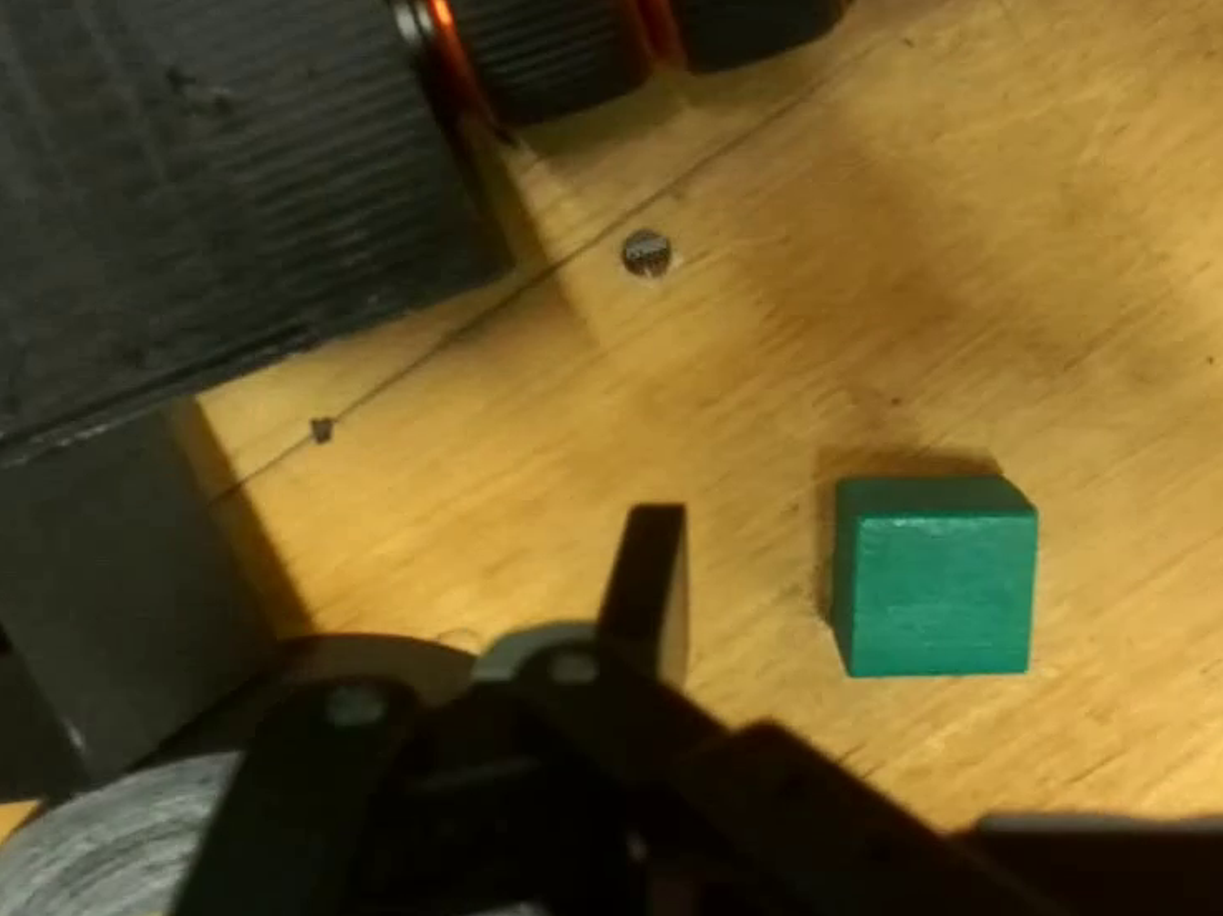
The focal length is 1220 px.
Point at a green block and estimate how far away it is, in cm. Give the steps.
Position in the image: (940, 580)
Endpoints: (932, 476), (932, 676)
Span in pixels = 676 - 476 = 200 px
True span ≈ 3.7 cm
Distance from the camera = focal length × true span / span in pixels = 1220 × 3.7 / 200 = 22.6 cm
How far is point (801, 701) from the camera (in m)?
0.248
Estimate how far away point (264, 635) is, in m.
0.222
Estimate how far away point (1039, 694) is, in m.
0.252
